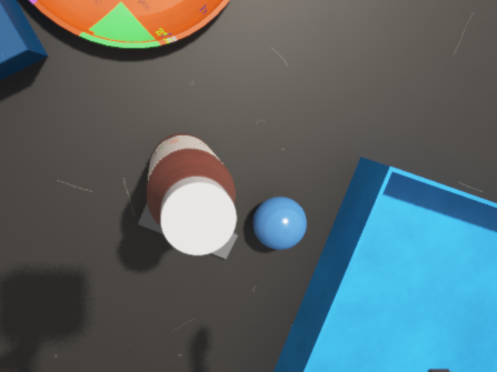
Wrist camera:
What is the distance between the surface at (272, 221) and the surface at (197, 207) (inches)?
approx. 4.7 inches
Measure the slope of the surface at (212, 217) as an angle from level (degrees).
approx. 0 deg
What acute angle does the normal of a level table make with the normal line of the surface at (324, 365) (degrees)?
approx. 0 deg
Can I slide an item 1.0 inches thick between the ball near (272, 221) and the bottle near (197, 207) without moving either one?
yes
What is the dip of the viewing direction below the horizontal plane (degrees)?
approx. 73 deg
